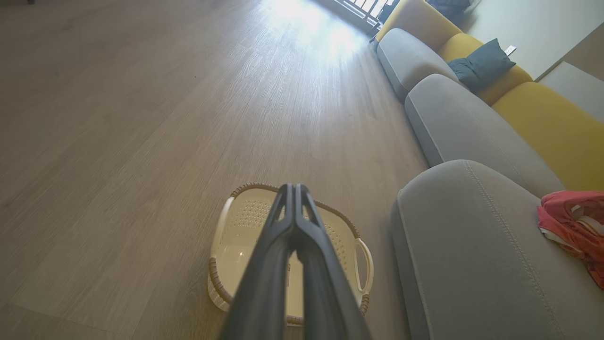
Operator: Can you tell how far pixel (189, 264) is from the camera?
Robot: 461 mm
Operator: what is distance of pixel (390, 117) to the camera
Robot: 1526 mm
Operator: What's the camera's distance to pixel (203, 239)?
Robot: 503 mm
Operator: Depth order question: does pixel (58, 273) come after pixel (369, 47) going away from the camera? Yes or no?
Robot: No
Operator: Of pixel (387, 296) and pixel (280, 160), which sits deeper in the scene?
Robot: Pixel (280, 160)
Operator: Measure the straight-line distance from pixel (189, 264) to pixel (369, 47).
Robot: 2827 mm
Operator: distance pixel (390, 117) and pixel (58, 273)
Robot: 1604 mm
